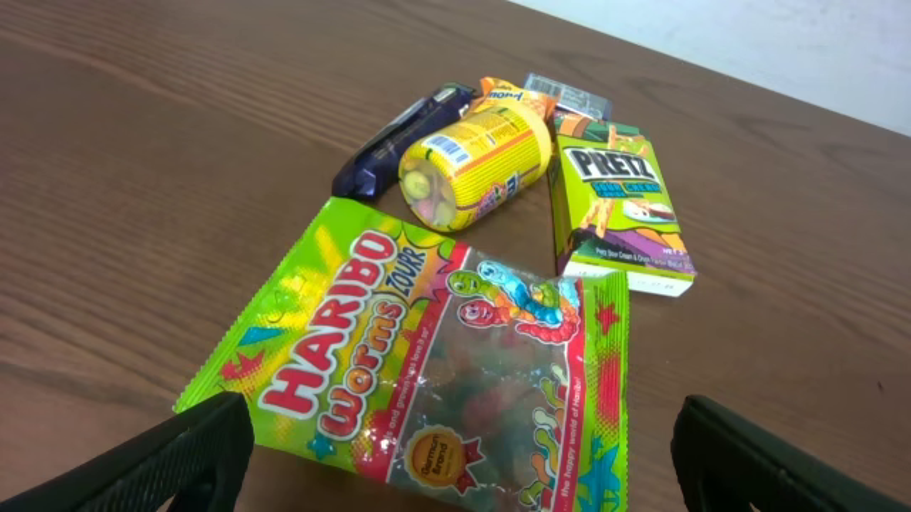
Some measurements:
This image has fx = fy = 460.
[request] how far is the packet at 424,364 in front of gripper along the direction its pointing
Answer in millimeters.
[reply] 95 mm.
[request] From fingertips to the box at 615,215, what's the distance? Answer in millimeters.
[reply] 221 mm.
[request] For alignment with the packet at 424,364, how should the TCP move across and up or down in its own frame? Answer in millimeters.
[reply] 15 mm left, 63 mm down.
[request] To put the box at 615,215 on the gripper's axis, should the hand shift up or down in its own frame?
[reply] Down.
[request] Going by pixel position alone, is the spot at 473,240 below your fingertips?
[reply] No.
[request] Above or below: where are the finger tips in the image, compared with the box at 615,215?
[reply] Below.
